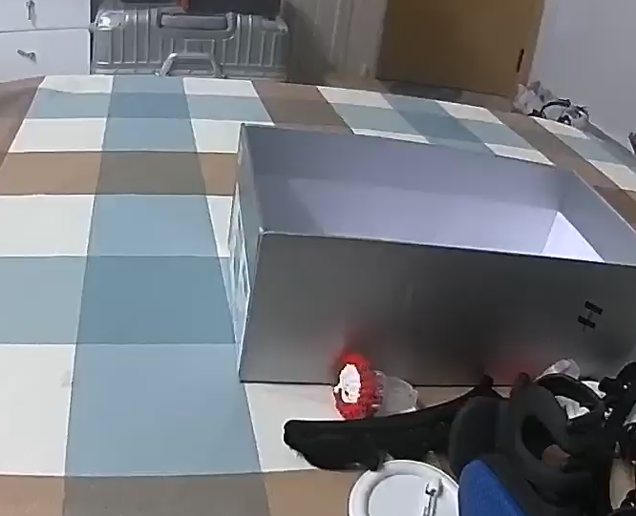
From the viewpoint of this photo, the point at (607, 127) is 195.5 cm away.
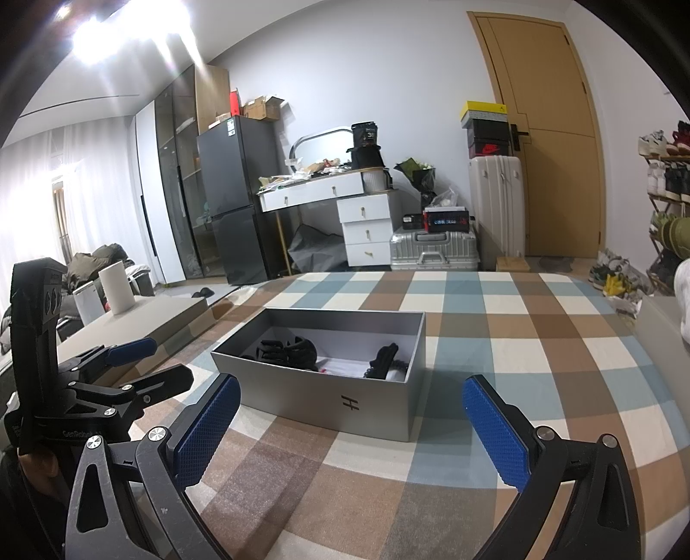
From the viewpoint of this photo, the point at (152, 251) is 249.8 cm away.
